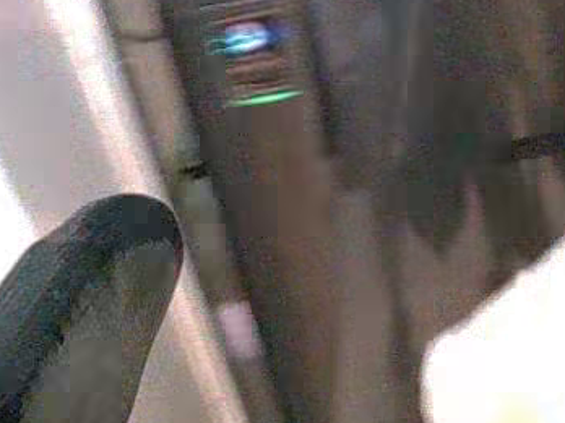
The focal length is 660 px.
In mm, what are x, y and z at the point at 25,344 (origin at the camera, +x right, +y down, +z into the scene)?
(-24, 13, 65)

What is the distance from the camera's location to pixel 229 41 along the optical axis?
1.349 ft

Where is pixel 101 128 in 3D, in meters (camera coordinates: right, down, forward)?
(-0.110, -0.050, 0.406)

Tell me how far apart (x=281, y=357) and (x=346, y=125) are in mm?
205

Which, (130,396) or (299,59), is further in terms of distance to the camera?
(299,59)

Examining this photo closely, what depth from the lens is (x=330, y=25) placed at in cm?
40.6

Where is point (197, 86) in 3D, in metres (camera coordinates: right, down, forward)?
(-0.055, -0.080, 0.424)

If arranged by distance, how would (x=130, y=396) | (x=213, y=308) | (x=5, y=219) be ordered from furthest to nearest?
1. (x=213, y=308)
2. (x=5, y=219)
3. (x=130, y=396)

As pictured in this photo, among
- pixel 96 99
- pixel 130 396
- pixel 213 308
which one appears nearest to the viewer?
pixel 130 396

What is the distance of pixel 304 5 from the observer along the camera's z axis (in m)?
0.401

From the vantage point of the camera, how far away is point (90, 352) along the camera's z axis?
0.075 meters

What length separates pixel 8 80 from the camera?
324 mm

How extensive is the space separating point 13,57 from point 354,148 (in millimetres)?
218

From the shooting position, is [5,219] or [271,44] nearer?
[5,219]

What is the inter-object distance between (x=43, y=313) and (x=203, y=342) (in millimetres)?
442

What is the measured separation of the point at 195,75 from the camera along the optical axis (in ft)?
1.380

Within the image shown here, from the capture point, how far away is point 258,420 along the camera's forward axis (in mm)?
560

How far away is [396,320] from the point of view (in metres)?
0.522

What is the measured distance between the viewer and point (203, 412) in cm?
49.4

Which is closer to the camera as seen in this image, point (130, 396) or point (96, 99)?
point (130, 396)

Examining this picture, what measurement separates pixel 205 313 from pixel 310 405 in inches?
5.37

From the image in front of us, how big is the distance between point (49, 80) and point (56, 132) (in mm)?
29

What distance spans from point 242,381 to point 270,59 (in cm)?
26.3
